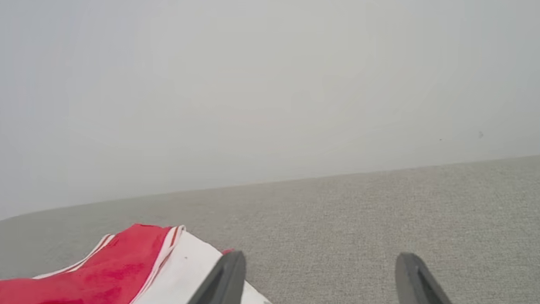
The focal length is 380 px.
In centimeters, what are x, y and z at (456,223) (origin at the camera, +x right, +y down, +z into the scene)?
(16.8, 6.4, 32.3)

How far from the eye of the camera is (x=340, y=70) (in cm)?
61.8

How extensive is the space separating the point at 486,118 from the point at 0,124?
2.855ft

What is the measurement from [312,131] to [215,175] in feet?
0.678

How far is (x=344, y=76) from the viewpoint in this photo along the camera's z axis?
2.034ft

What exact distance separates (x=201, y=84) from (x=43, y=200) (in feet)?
1.430

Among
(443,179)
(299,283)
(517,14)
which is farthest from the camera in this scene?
(517,14)

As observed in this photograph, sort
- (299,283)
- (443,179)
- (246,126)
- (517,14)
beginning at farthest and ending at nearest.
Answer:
(246,126) > (517,14) > (443,179) > (299,283)

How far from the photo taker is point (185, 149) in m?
0.728

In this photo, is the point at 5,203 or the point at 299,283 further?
the point at 5,203

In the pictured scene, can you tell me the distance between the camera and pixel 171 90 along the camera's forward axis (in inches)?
26.97

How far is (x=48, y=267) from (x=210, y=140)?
0.340 meters

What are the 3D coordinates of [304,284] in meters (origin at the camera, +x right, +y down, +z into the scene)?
(0.028, 0.108, 0.301)

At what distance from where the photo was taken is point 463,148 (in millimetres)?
624

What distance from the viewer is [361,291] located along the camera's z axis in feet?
0.912

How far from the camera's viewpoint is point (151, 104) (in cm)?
70.3

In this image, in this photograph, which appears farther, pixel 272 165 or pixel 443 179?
pixel 272 165

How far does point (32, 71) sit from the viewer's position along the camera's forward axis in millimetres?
715

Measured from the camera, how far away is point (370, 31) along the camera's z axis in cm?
58.6

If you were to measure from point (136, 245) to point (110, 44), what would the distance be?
426mm

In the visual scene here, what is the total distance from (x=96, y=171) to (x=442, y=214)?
66.2 centimetres

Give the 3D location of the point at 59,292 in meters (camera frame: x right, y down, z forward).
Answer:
(-0.166, 0.111, 0.308)

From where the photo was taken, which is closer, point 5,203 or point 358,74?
point 358,74
